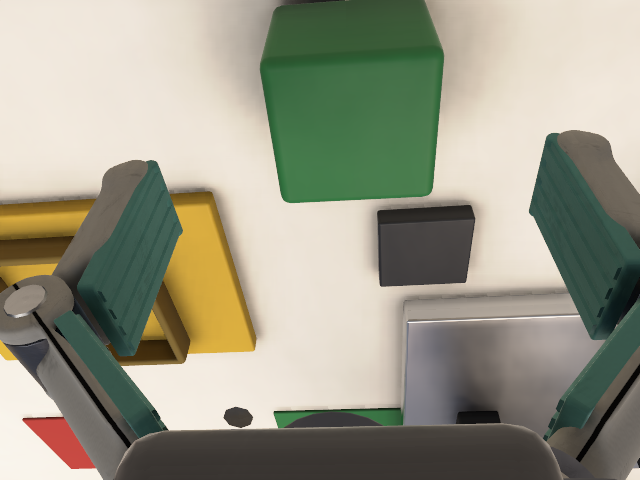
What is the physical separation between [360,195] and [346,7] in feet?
0.232

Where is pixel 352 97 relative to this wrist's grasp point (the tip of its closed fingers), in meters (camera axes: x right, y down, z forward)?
(0.003, -0.032, 0.034)

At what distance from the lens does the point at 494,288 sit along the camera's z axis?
31.4 cm

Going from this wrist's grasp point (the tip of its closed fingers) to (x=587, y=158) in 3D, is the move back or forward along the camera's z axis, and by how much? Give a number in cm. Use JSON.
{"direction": "back", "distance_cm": 2.3}

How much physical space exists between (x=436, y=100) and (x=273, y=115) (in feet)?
0.181

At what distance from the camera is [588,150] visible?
11.4 centimetres

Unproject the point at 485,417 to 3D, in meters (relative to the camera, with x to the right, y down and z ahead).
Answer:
(0.122, 0.131, 0.375)

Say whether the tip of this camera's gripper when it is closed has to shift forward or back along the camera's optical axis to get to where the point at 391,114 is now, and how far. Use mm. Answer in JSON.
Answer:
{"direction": "forward", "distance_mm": 38}

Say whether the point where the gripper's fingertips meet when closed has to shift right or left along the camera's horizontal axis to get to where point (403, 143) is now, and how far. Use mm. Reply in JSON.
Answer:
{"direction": "right", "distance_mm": 22}

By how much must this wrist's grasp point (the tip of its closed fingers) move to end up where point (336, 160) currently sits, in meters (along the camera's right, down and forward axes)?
(-0.001, -0.014, 0.051)

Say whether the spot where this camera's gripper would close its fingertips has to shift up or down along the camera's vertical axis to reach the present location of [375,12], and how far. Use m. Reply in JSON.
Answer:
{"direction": "up", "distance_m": 0.068}

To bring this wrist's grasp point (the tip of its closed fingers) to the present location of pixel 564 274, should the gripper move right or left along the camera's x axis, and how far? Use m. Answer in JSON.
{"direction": "right", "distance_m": 0.048}

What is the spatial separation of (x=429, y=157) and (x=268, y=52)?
0.067 m

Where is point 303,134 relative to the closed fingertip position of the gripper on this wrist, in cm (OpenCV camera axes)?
(-1.3, -2.2, 4.4)

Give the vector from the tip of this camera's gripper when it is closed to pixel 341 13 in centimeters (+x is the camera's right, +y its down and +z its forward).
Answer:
(0.0, -6.8, 5.2)

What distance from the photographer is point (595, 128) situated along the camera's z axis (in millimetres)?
237

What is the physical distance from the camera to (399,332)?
34.7 centimetres

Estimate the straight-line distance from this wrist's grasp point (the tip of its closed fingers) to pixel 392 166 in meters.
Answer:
0.057

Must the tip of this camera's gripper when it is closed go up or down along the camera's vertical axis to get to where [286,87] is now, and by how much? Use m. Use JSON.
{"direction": "up", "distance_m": 0.035}

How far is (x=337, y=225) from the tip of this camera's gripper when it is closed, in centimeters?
14.6
